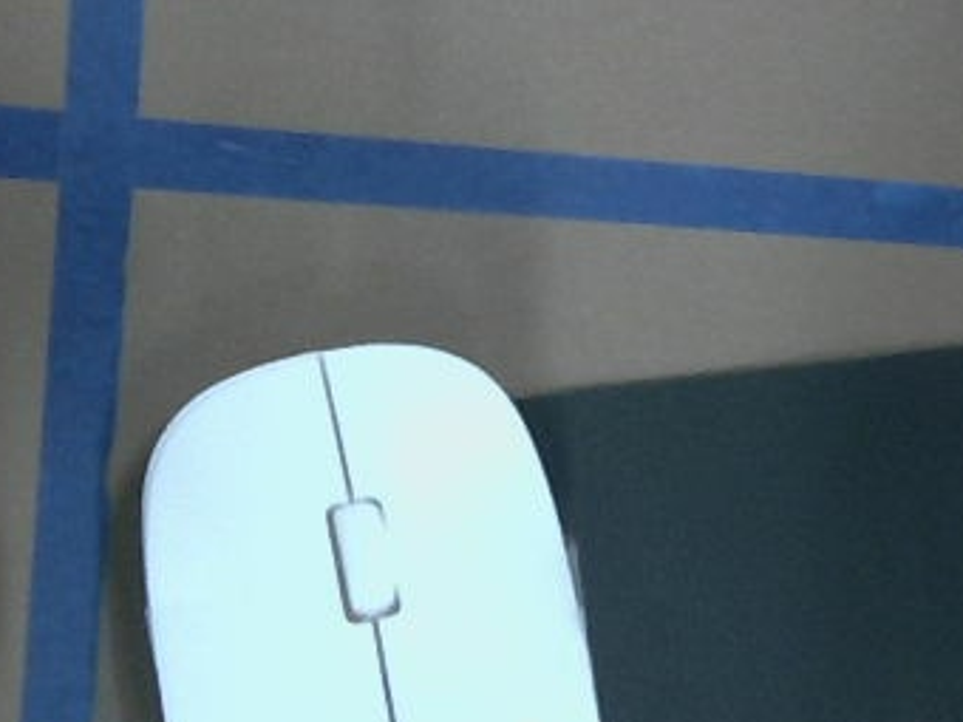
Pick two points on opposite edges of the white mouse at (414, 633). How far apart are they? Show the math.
Real span ≈ 5.6 cm
Edges: (159, 671), (577, 609)
Apparent span = √((577 − 159)² + (671 − 609)²) = 423 px
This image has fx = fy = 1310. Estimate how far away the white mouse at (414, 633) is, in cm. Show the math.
Depth = focal length × real span / apparent span = 1310 × 5.6 / 423 = 17.3 cm
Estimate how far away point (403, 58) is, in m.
0.195
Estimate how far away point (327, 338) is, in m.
0.194
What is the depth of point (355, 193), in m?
0.194
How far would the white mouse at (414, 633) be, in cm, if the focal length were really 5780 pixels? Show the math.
Depth = focal length × real span / apparent span = 5780 × 5.6 / 423 = 76.5 cm
